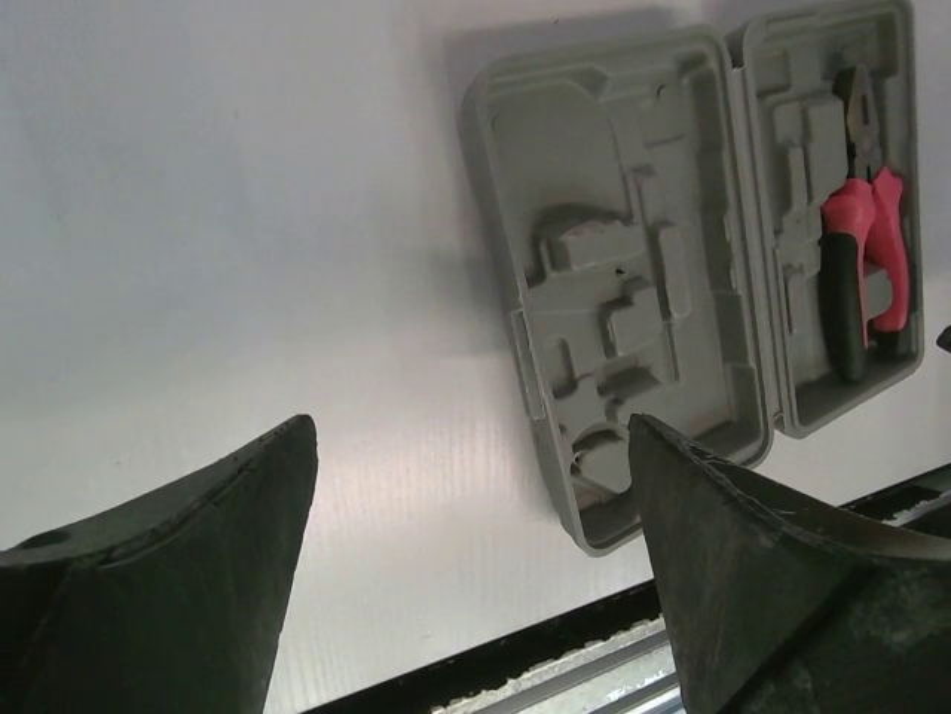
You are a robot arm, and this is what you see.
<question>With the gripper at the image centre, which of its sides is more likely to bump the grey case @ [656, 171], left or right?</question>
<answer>right</answer>
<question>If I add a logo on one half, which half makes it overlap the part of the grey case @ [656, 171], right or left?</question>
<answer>right</answer>
